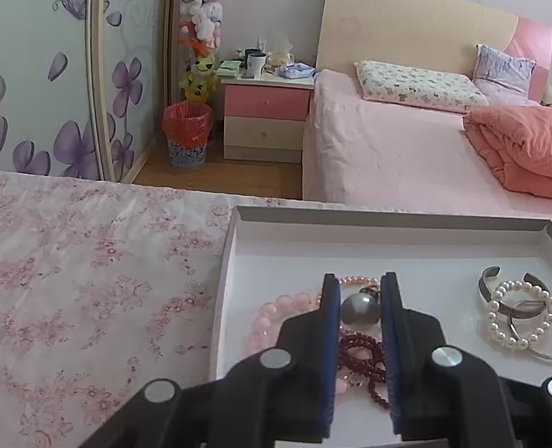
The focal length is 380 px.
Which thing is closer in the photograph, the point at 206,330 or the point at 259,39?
the point at 206,330

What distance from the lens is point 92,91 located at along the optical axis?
1.31 m

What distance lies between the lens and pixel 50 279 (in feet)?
0.92

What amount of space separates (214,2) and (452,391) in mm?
2066

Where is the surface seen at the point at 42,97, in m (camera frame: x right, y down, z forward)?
(-0.780, -0.372, 1.004)

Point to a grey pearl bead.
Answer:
(360, 308)

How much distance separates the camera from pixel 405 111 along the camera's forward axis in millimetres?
1557

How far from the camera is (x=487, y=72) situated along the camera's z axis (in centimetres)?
178.4

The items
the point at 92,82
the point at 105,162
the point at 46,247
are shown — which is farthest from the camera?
the point at 105,162

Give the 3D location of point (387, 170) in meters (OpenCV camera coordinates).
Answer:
(0.343, -0.164, 1.124)

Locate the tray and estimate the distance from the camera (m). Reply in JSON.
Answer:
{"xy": [393, 216], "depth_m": 0.327}

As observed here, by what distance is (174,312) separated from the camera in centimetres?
26.8

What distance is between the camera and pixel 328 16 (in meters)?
1.82

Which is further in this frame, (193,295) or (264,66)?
(264,66)

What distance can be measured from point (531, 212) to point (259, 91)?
4.495 feet

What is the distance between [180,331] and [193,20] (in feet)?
6.26

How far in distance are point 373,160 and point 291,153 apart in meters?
0.88

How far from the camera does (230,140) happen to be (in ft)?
6.50

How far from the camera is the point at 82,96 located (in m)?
1.26
